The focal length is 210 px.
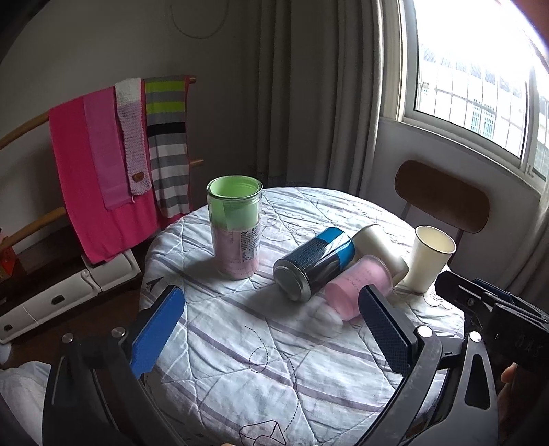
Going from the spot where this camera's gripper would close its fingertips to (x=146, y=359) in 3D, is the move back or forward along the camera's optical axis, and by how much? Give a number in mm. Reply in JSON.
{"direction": "back", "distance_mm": 68}

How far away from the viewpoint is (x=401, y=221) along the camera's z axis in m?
0.430

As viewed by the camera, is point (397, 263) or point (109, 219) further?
point (109, 219)

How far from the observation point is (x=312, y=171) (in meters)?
1.085

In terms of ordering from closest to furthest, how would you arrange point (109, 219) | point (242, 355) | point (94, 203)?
point (242, 355), point (94, 203), point (109, 219)

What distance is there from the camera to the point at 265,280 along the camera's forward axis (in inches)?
11.39

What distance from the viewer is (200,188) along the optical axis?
1.379 metres

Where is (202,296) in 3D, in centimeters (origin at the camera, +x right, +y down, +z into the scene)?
(-9.0, 9.2, 25.7)

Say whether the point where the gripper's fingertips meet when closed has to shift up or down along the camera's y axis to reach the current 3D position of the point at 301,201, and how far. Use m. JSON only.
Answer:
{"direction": "up", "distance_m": 0.093}

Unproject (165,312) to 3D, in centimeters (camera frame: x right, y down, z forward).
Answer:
(-5.0, 4.0, 8.5)

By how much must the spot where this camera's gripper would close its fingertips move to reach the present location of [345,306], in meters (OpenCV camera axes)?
(0.084, 0.054, 0.083)

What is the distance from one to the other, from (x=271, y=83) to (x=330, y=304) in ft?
3.812

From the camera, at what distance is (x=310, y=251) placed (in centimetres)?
25.3

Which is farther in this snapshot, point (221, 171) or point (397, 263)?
point (221, 171)

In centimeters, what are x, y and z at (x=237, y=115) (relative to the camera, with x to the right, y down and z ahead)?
(-23.1, -78.6, 133.4)

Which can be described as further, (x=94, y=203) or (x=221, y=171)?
(x=221, y=171)

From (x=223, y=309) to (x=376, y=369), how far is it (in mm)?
195

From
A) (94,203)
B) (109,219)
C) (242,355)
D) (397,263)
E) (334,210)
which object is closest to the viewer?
(242,355)

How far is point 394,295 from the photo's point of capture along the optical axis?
258mm

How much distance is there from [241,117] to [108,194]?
1.026m

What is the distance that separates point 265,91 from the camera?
3.385ft

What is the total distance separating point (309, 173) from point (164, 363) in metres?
1.073

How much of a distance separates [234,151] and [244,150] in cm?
8.0

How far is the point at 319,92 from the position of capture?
84.1cm

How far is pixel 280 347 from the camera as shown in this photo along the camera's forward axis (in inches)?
7.98

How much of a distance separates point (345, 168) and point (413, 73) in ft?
2.056

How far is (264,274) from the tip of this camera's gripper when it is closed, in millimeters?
171
